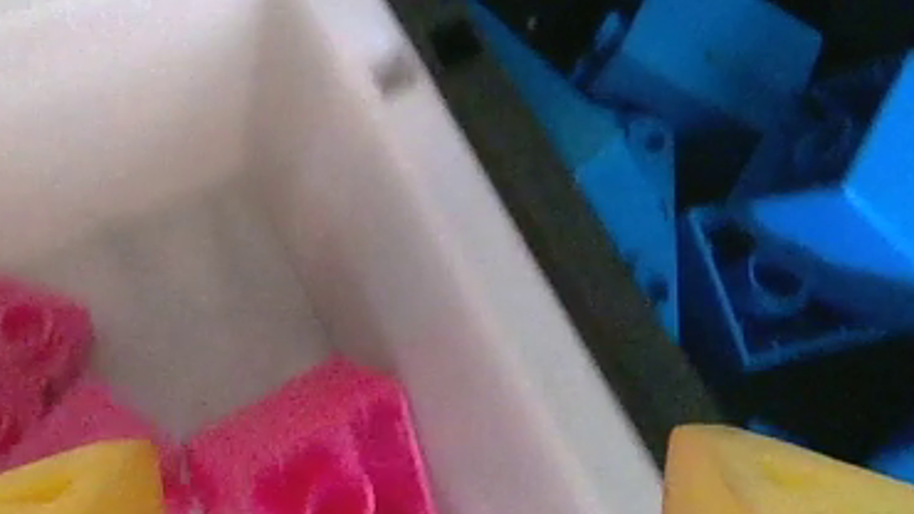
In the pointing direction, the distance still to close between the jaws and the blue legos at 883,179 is 7.2 centimeters.
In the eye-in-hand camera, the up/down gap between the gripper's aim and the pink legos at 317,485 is 4.1 centimeters down.
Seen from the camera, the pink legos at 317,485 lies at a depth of 14.7 centimeters.
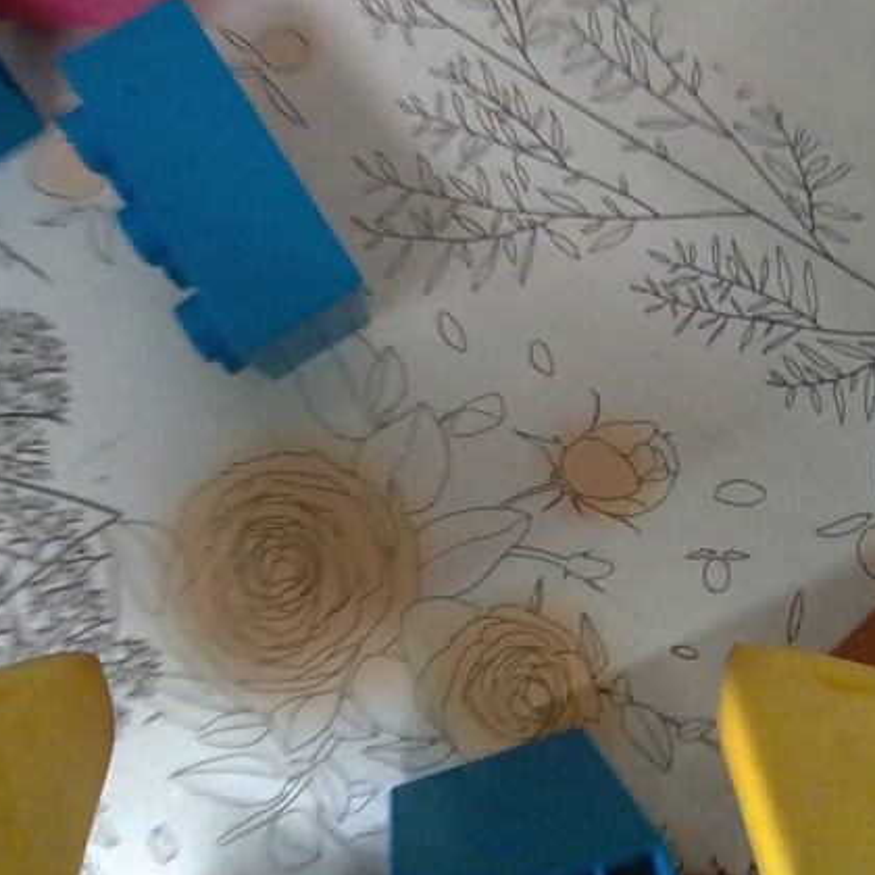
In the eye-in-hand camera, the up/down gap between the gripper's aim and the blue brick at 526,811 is 2.5 centimeters down.
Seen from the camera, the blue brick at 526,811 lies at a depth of 10.6 centimeters.
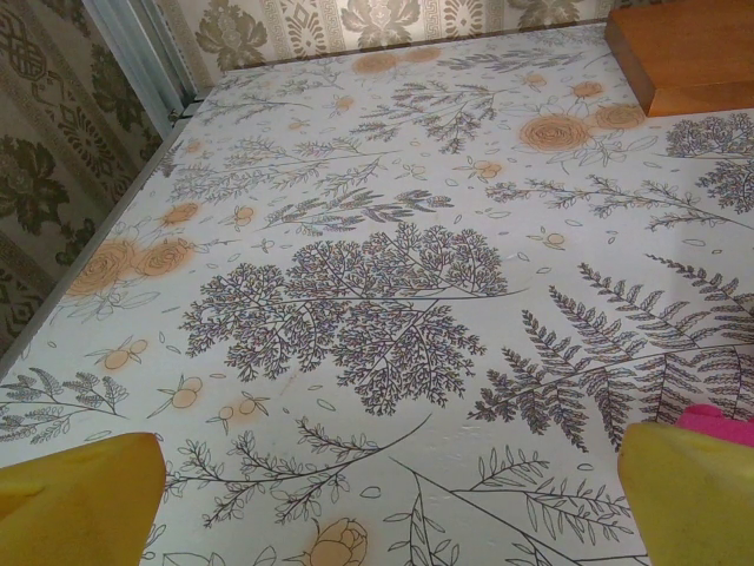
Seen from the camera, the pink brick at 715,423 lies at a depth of 12.2 centimeters.
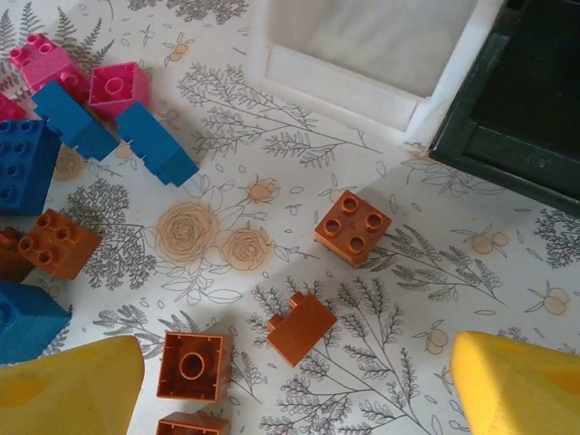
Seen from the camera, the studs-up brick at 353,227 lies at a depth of 19.5 centimeters.
